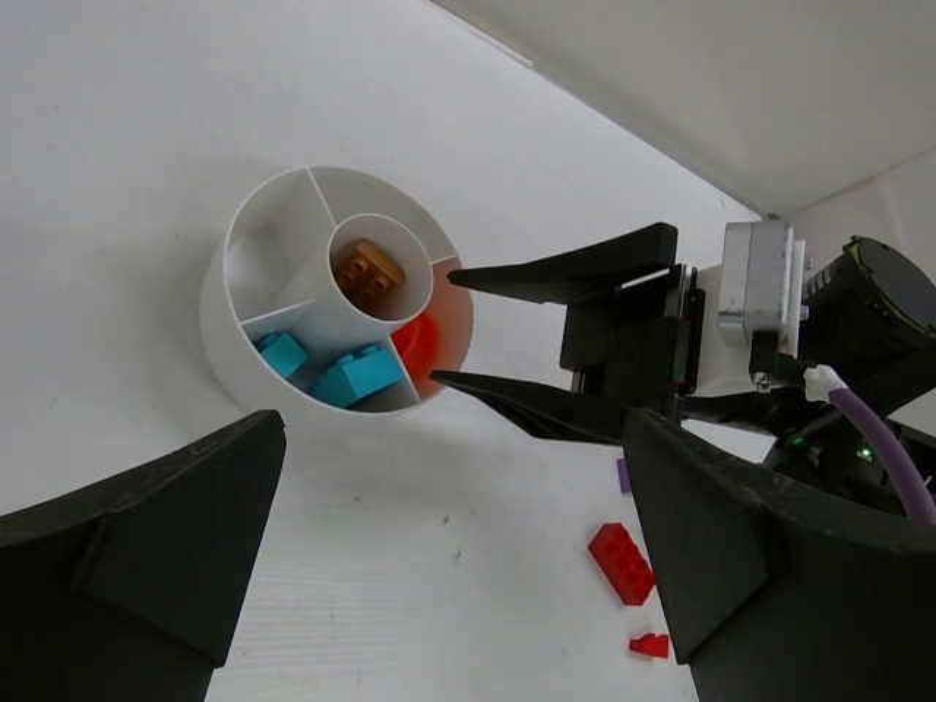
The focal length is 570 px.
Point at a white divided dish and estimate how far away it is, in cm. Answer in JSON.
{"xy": [271, 284], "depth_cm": 36.8}
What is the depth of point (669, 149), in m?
0.779
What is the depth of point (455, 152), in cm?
52.6
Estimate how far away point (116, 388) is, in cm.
31.5
